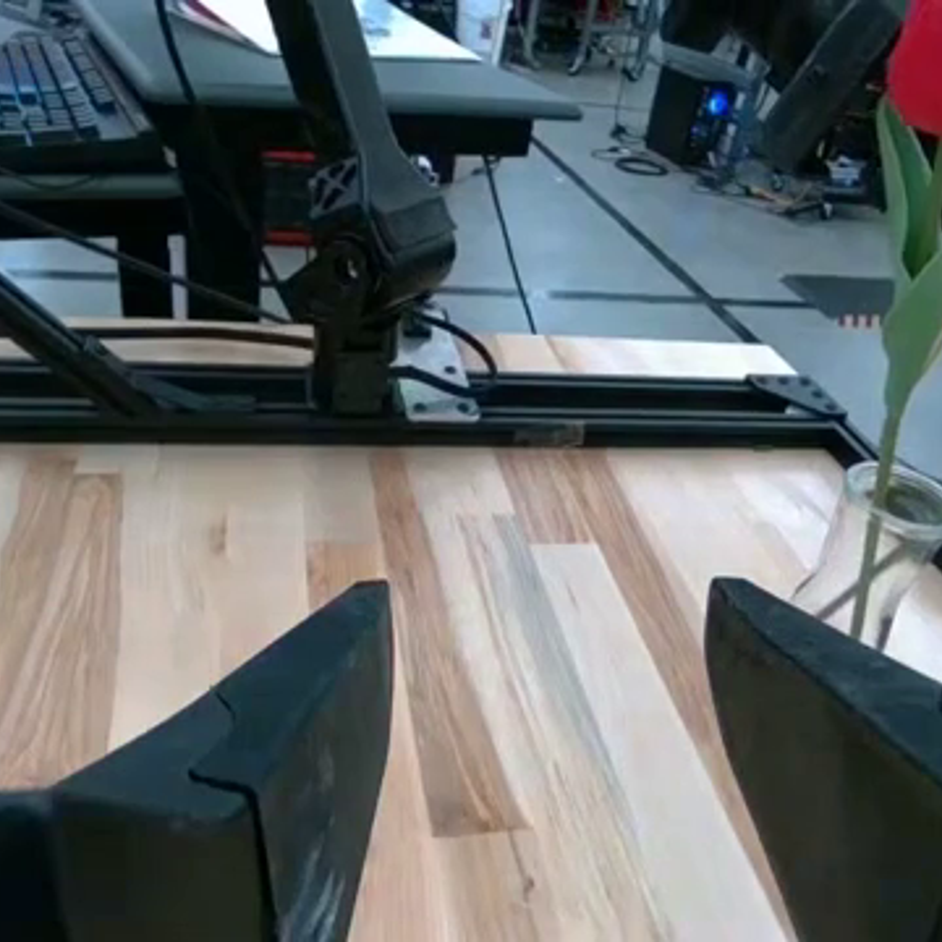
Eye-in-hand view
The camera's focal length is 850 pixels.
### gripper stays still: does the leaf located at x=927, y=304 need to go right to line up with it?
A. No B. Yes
A

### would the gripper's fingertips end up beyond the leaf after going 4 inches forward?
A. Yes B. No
B

